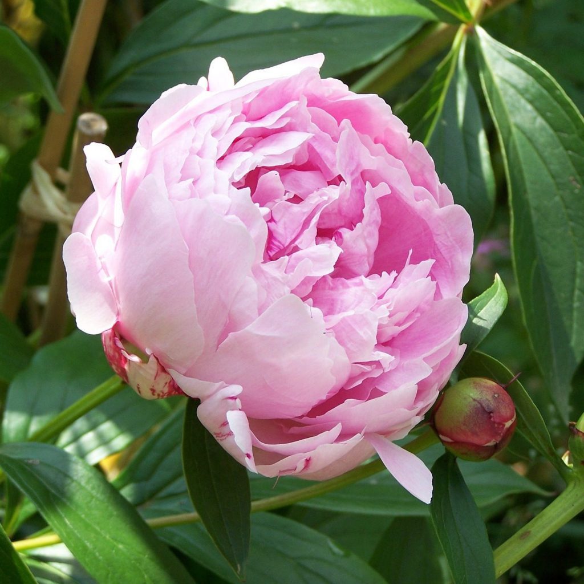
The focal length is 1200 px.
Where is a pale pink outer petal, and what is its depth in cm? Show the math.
Pixel: (156, 280)
Edges: (142, 182), (169, 366)
Span in the image = √((169 - 142)² + (366 - 182)²) = 186 px
Real span ≈ 5.1 cm
Depth = focal length · real span / span in the image = 1200 · 5.1 / 186 = 32.9 cm
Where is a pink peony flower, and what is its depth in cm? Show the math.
Pixel: (277, 268)
Edges: (147, 111), (428, 500)
Span in the image = √((428 - 147)² + (500 - 111)²) = 480 px
Real span ≈ 13.6 cm
Depth = focal length · real span / span in the image = 1200 · 13.6 / 480 = 34.0 cm
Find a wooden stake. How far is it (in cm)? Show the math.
Pixel: (73, 194)
Edges: (45, 343), (91, 113)
Span in the image = √((91 - 45)² + (343 - 113)²) = 235 px
Real span ≈ 9.6 cm
Depth = focal length · real span / span in the image = 1200 · 9.6 / 235 = 49.0 cm
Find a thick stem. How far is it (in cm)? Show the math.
Pixel: (266, 502)
Edges: (15, 548), (436, 440)
Span in the image = √((436 - 15)² + (548 - 440)²) = 435 px
Real span ≈ 13.8 cm
Depth = focal length · real span / span in the image = 1200 · 13.8 / 435 = 38.1 cm
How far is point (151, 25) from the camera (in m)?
0.52
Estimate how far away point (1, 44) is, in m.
0.43
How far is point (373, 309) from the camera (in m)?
0.34
